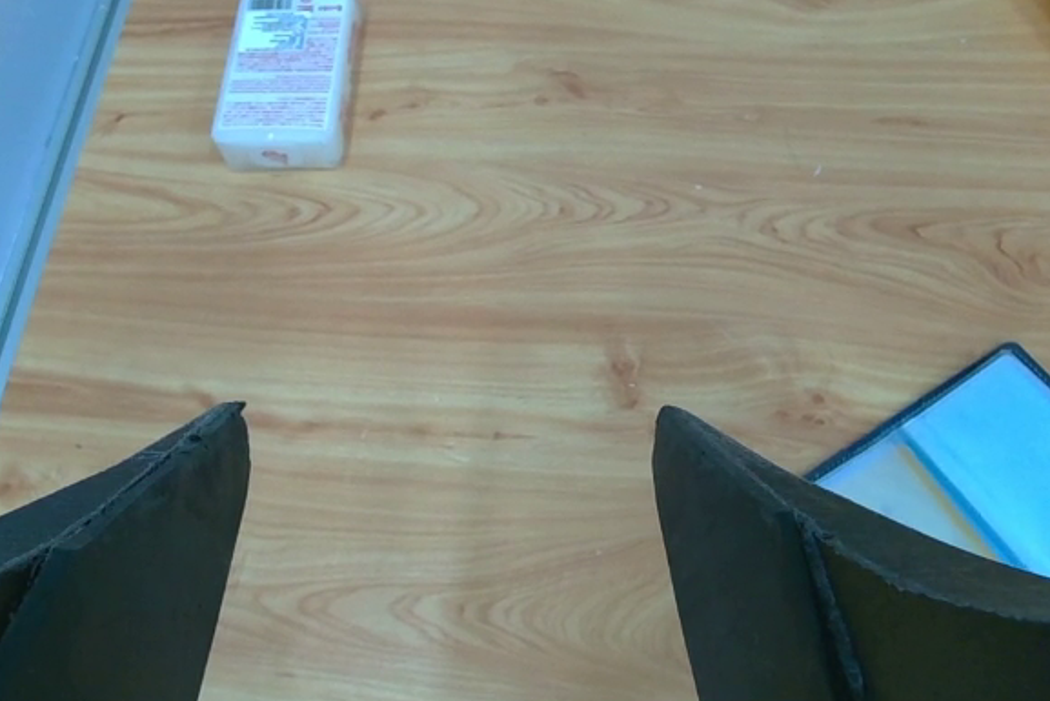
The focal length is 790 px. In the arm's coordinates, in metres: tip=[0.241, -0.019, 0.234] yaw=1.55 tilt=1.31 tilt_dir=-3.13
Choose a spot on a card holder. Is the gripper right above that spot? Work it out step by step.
Card holder: pixel (1001, 467)
Where the gripper would land: (502, 571)
Gap right in the picture ≈ 0.219 m
Gap up in the picture ≈ 0.041 m
Picture right, in the arm's axes = (cos(yaw), sin(yaw)) = (cos(1.55), sin(1.55)) = (0.021, 1.000)
Picture up, in the arm's axes = (-sin(yaw), cos(yaw)) = (-1.000, 0.021)
Move = gap right × picture right + gap up × picture up = 0.219 × (0.021, 1.000) + 0.041 × (-1.000, 0.021) = (-0.036, 0.220) m
Target = tip + move = (0.241, -0.019) + (-0.036, 0.220) = (0.205, 0.201) m
Length of the move = √((-0.036)² + 0.220²) = 0.223 m
Lined up (within 0.02 m)? 0.223 ≥ 0.02, so no
